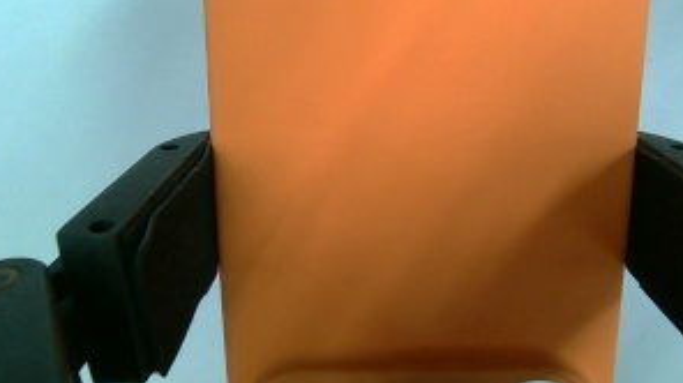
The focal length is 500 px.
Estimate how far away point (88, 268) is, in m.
0.06
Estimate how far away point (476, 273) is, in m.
0.09
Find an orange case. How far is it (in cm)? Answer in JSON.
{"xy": [425, 8], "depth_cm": 7.8}
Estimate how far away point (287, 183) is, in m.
0.08
